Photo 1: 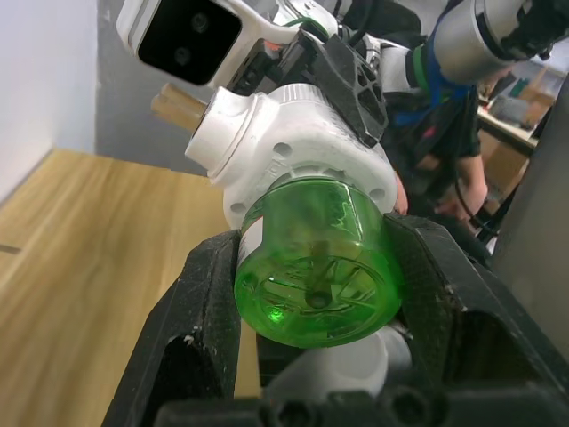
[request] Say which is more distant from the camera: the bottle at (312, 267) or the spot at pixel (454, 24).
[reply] spot at pixel (454, 24)
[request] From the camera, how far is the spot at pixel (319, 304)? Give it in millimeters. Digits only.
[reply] 91
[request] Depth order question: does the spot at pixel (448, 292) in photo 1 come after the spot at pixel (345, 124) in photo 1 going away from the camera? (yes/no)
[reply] no
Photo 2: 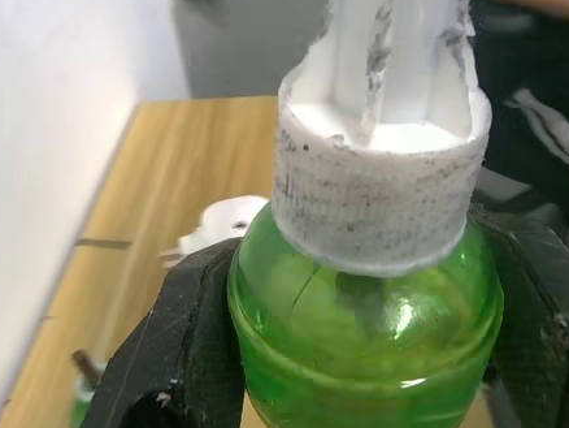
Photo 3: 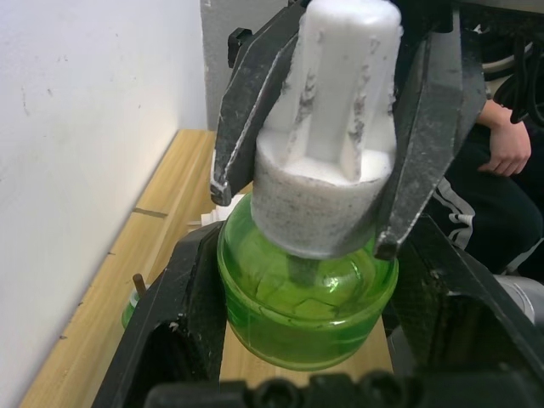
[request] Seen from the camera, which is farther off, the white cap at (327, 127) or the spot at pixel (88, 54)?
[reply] spot at pixel (88, 54)
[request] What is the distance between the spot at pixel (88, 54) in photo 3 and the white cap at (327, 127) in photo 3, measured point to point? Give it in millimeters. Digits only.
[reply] 331
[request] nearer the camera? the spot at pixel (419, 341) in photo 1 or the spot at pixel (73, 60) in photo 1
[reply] spot at pixel (419, 341) in photo 1
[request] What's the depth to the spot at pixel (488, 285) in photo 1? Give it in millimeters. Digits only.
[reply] 64
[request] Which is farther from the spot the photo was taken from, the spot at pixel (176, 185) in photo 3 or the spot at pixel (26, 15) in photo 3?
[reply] spot at pixel (176, 185) in photo 3
